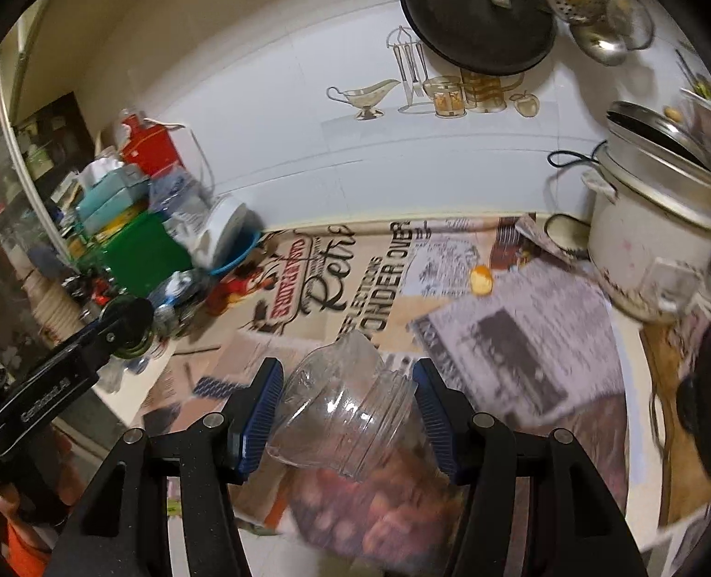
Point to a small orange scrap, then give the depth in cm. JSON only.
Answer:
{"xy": [481, 279], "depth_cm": 42.1}

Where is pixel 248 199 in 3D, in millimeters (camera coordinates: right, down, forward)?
(-263, -222, 644)

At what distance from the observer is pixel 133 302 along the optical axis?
127 mm

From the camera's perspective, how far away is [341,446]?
9.8 cm

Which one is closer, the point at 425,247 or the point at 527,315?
the point at 527,315

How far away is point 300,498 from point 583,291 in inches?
19.57

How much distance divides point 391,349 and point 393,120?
0.38 metres

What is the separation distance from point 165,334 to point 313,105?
55.2cm

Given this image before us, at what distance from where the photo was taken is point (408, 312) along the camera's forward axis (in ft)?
1.40

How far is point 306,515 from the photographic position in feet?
0.77

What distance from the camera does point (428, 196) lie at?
519mm

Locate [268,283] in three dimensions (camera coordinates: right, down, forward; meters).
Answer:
(-0.184, -0.010, 0.581)

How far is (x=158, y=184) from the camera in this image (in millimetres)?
496

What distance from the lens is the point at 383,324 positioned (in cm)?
42.1

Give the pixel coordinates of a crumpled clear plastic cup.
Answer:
[344, 409]

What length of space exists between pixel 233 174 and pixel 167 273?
0.943 ft

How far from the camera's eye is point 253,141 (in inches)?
20.72

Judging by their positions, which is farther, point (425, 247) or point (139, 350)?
point (425, 247)
